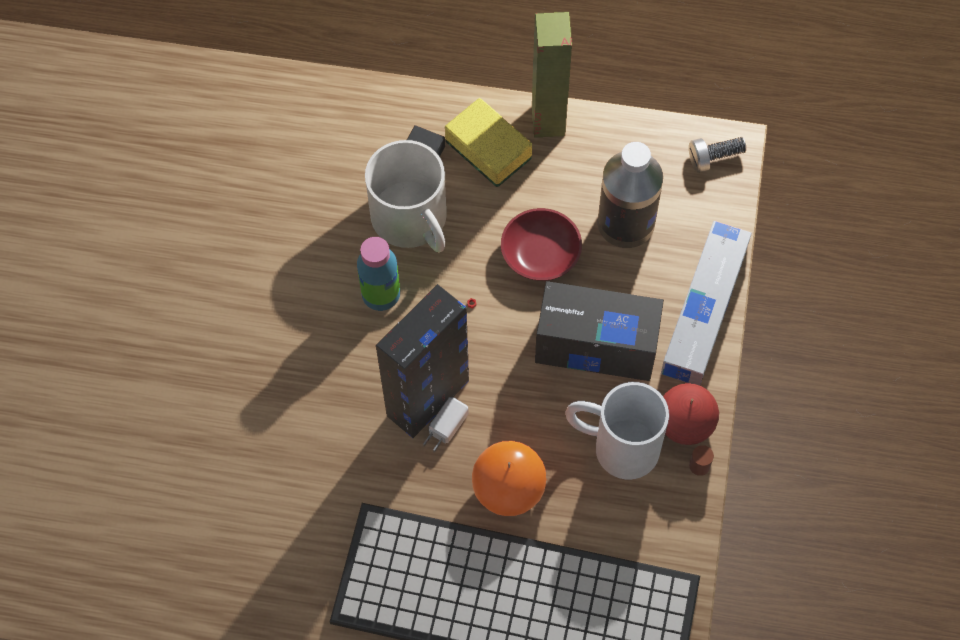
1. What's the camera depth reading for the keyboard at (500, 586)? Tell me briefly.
Roughly 1.71 meters from the viewpoint.
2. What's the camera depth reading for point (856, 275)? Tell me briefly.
Roughly 2.88 meters from the viewpoint.
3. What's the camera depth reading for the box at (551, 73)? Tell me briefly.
Roughly 1.83 meters from the viewpoint.
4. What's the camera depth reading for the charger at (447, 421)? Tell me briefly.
Roughly 1.78 meters from the viewpoint.
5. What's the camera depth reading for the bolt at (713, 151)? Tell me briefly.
Roughly 1.91 meters from the viewpoint.
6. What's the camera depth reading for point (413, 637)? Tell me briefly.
Roughly 1.69 meters from the viewpoint.
